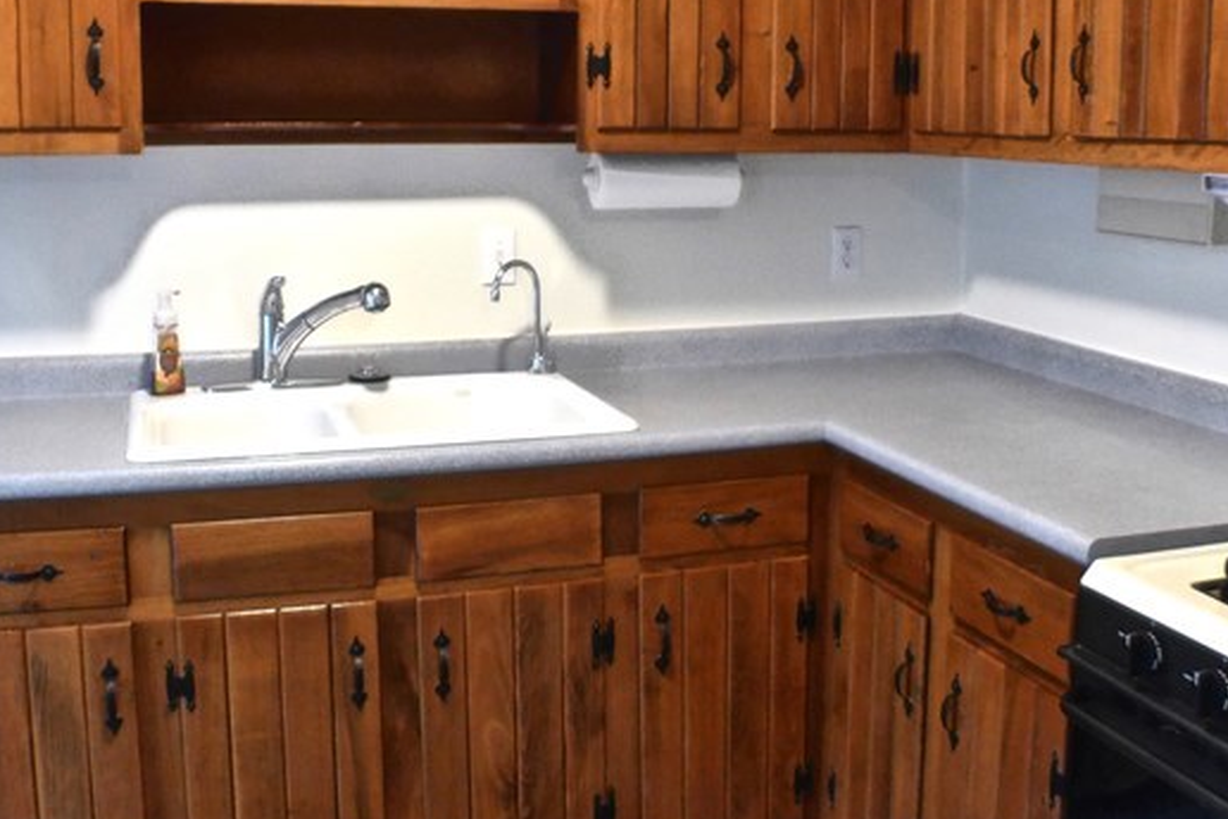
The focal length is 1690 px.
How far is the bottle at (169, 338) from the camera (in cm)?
299.1
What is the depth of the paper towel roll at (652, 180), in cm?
312.8
